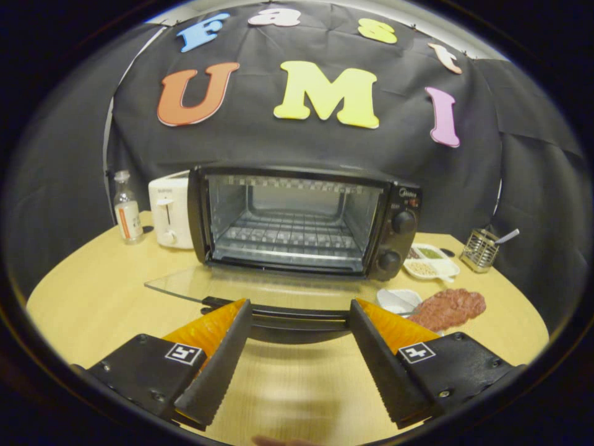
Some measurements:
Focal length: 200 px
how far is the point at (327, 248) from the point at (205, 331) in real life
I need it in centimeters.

About 30.7 centimeters.

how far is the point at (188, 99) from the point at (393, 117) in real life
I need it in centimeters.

About 75.3 centimeters.

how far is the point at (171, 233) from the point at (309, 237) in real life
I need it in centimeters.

About 29.4 centimeters.

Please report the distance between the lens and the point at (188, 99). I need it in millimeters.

About 502 millimeters.

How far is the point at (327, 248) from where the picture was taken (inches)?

About 14.8 inches.

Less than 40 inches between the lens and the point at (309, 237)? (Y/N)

Y.

